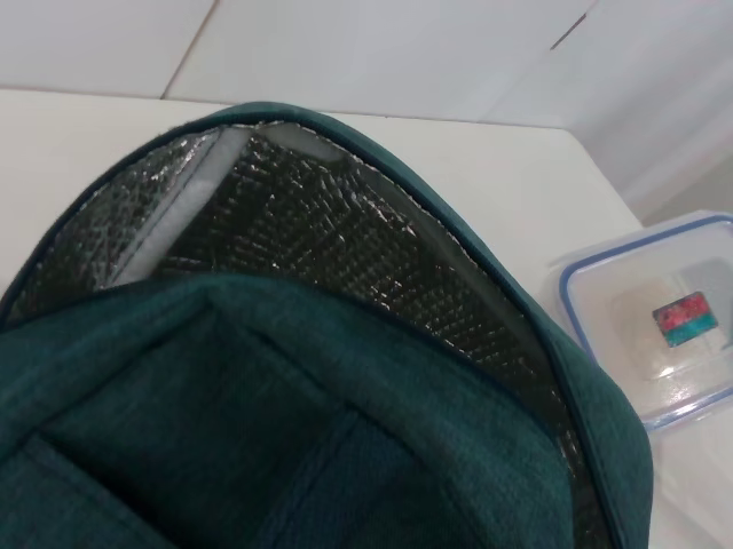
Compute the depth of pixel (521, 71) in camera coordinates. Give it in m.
~0.671 meters
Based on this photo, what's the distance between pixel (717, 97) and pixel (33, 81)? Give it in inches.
~38.1 inches
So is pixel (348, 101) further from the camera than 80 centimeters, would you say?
nope
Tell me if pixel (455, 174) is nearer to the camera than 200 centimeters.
yep
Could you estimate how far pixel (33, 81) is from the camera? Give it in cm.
~40.1 centimeters
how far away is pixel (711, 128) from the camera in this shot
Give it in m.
~1.175 meters
